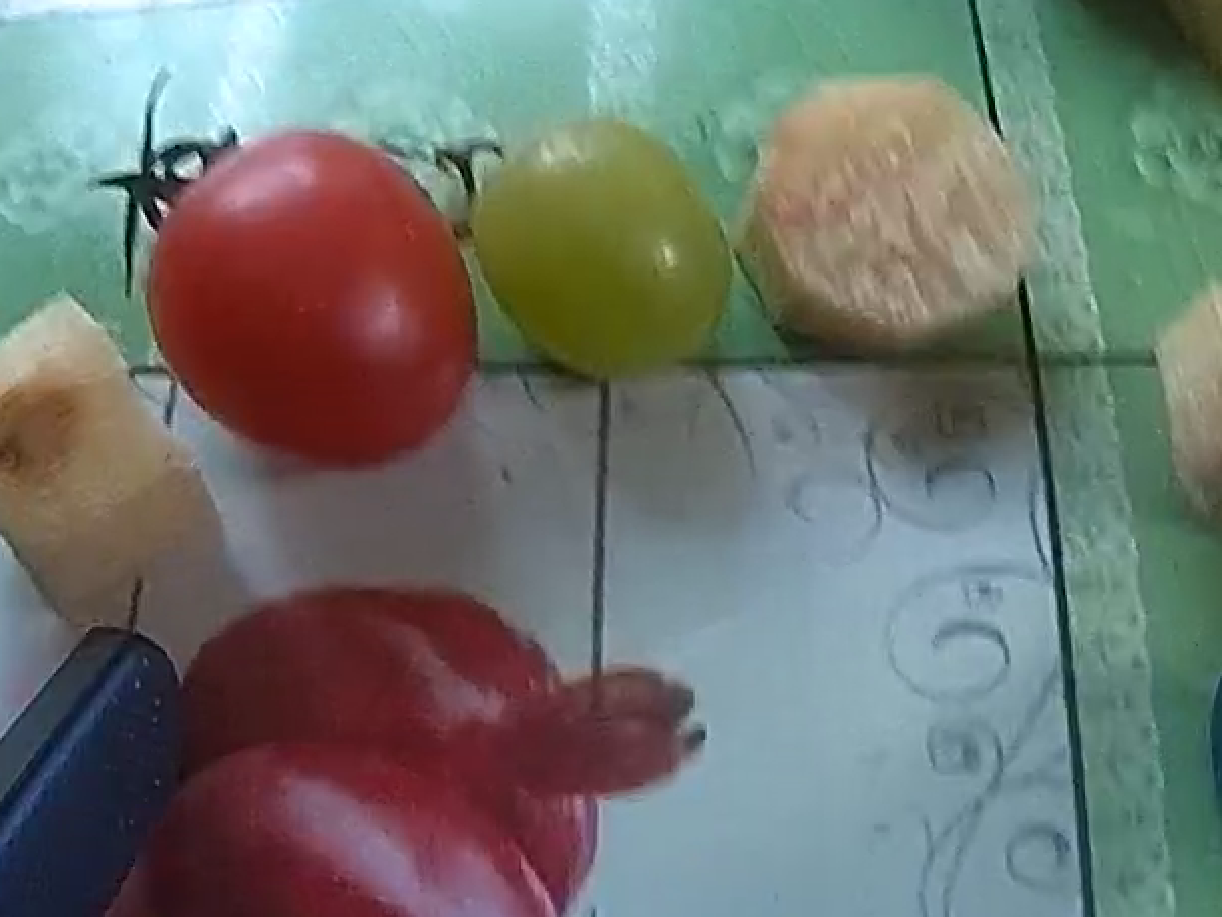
The horizontal direction the green grape must move in the image to reach the peeled chunk at (887, 212) is right.
Carrying the red tomato at (314, 296) to the pale chunk at (83, 457) means a horizontal move to the left in the frame.
the on-screen vertical direction for getting the red tomato at (314, 296) to the pale chunk at (83, 457) is down
For the pale chunk at (83, 457) versus the peeled chunk at (887, 212) in the camera frame, the vertical direction is down.
